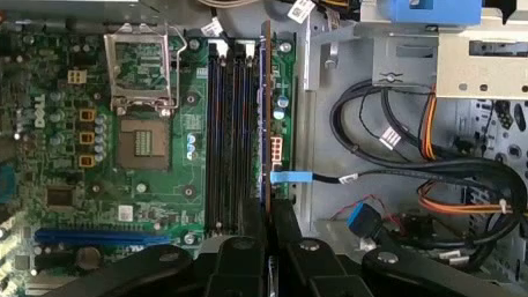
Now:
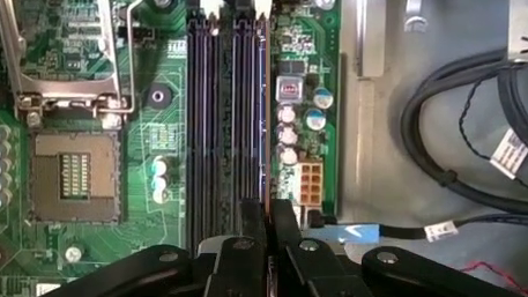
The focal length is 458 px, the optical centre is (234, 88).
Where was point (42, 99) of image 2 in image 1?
[126, 100]
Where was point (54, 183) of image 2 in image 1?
[131, 147]
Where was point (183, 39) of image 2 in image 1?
[205, 68]
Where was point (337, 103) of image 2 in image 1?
[292, 104]
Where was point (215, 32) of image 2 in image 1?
[224, 65]
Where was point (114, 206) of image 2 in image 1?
[165, 161]
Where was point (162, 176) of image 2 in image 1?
[192, 144]
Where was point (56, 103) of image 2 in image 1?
[134, 102]
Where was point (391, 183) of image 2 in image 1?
[323, 151]
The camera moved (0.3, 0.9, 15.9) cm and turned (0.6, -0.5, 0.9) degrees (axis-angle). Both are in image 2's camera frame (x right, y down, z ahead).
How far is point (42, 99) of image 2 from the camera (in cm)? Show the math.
In image 1: (126, 100)
Lens distortion: small
Corrected for the turn = (126, 100) rotated by (-0.6, 0.5, -0.9) degrees = (130, 106)
Parallax in x = 130 - 42 = 88 px
Pixels from centre = 130 - 234 = -104 px
Depth = (focal length * move right - pixels from centre * move ahead) / parallax = (458 * 0.3 - (-104) * 15.9) / 88 = (137.4 - (-1653.6)) / 88 = 1791 / 88 = 20.4 cm
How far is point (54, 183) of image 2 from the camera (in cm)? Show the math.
In image 1: (131, 147)
Lens distortion: small
Corrected for the turn = (131, 147) rotated by (-0.6, 0.5, -0.9) degrees = (136, 153)
Parallax in x = 136 - 54 = 82 px
Pixels from centre = 136 - 234 = -98 px
Depth = (focal length * move right - pixels from centre * move ahead) / parallax = (458 * 0.3 - (-98) * 15.9) / 82 = (137.4 - (-1558.2)) / 82 = 1695.6 / 82 = 20.7 cm
